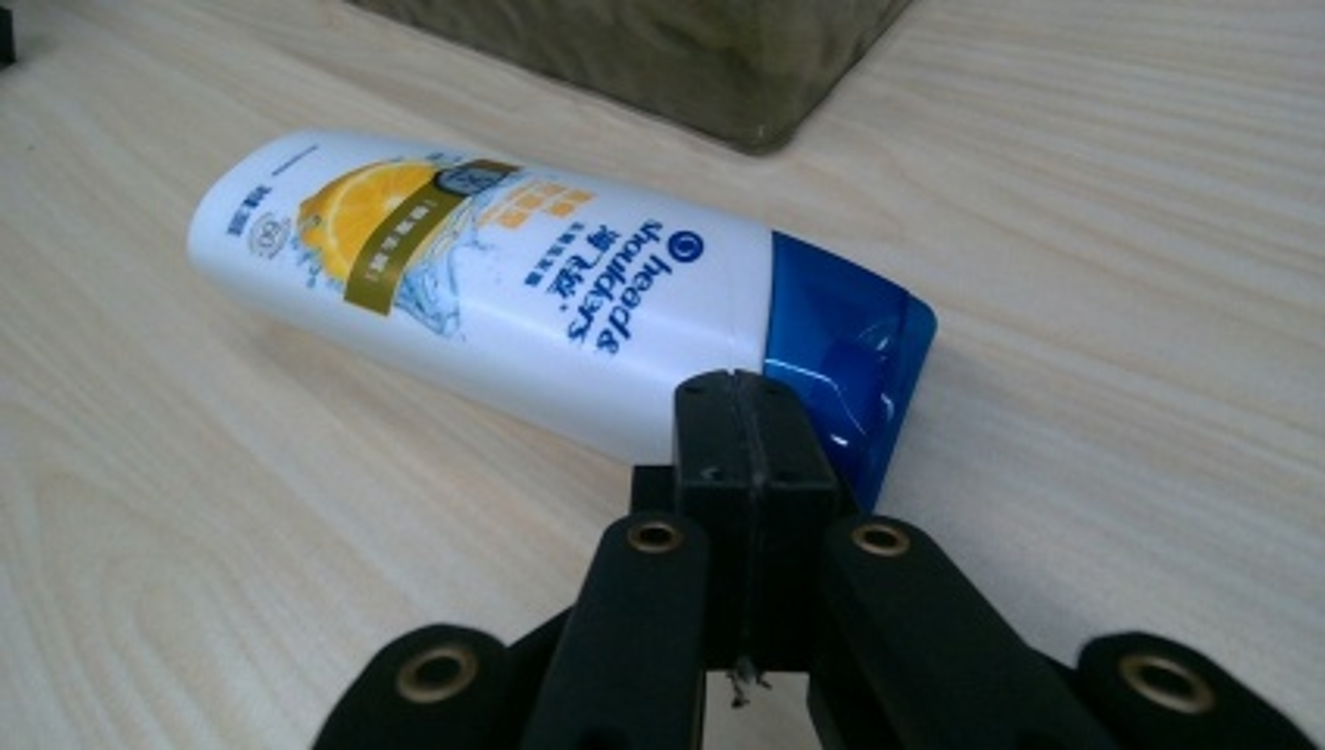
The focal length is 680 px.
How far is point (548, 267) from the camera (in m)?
0.130
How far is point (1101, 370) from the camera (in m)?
0.137
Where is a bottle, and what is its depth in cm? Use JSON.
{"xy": [548, 289], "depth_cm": 12.9}
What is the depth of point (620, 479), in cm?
14.3
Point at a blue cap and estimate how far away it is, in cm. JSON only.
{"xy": [854, 326], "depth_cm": 9.6}
